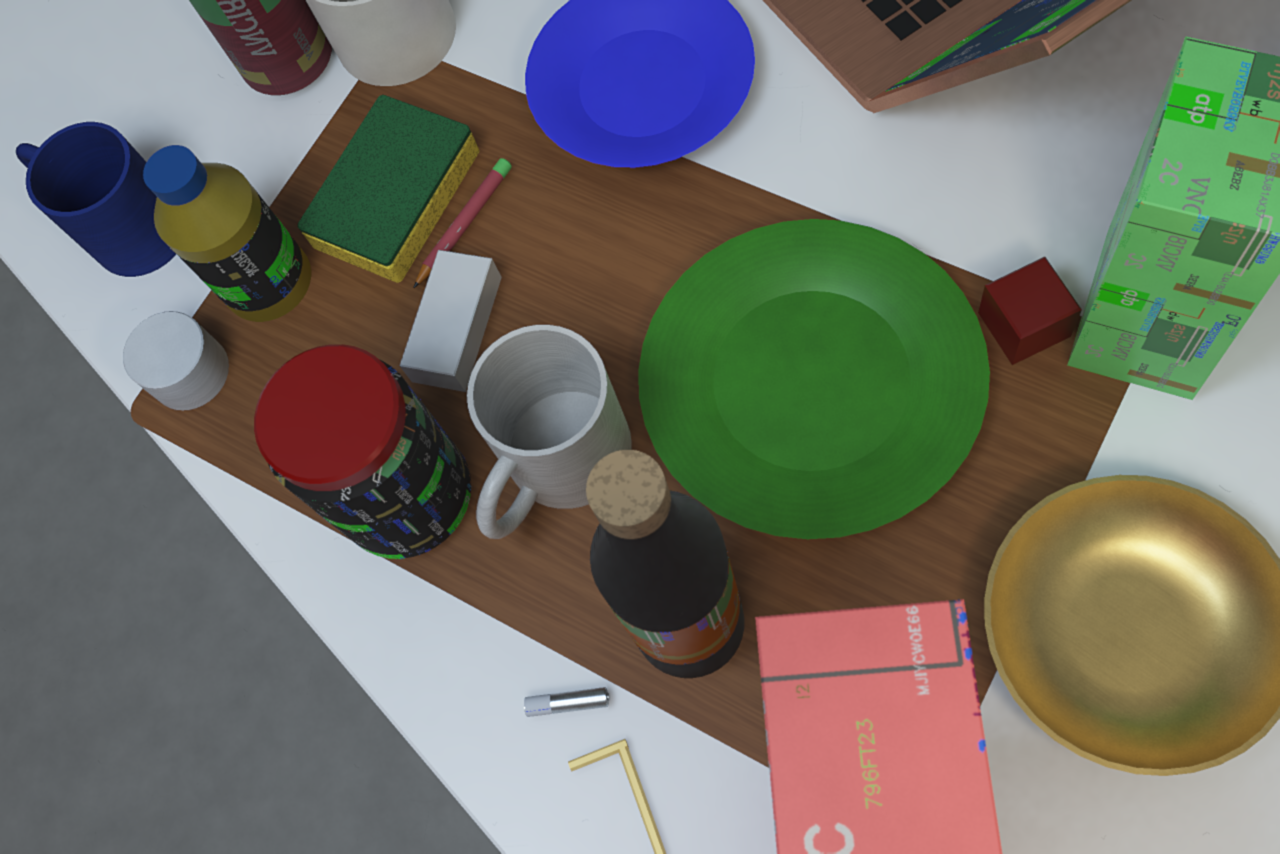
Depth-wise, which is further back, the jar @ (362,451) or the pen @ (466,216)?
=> The pen.
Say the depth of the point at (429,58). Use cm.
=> 83.9 centimetres.
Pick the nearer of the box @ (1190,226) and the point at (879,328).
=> The box @ (1190,226).
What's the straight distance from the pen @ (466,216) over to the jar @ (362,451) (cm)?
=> 23.4 centimetres.
